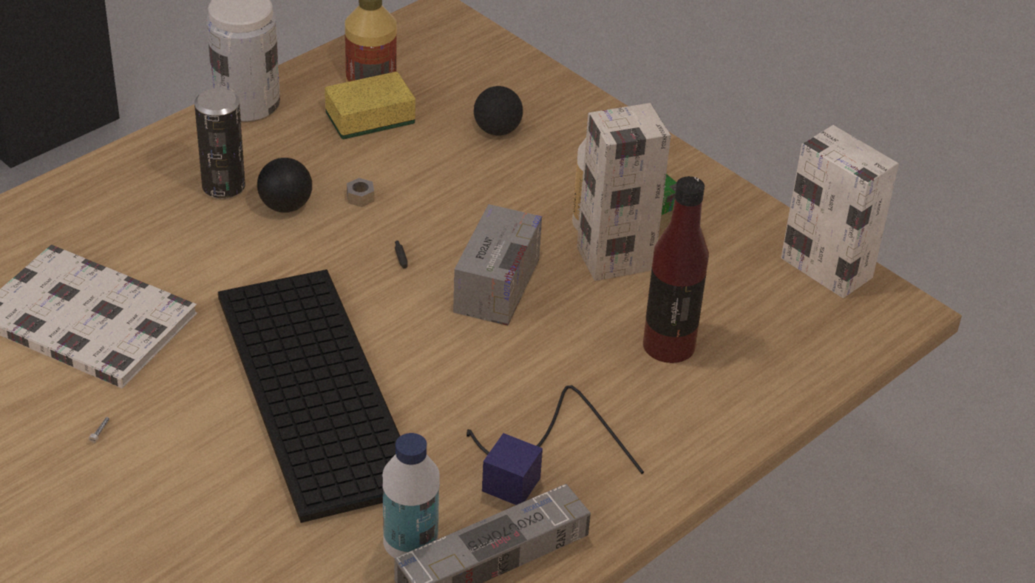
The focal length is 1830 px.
farther one between the box seen at x=497, y=264 and the spot at x=438, y=547	the box seen at x=497, y=264
farther object (the spot at x=788, y=29 | the bottle seen at x=370, y=41)	the spot at x=788, y=29
Distance (the spot at x=224, y=7, the ball seen at x=284, y=185)	0.27 m
depth at the ball seen at x=284, y=185	2.18 m
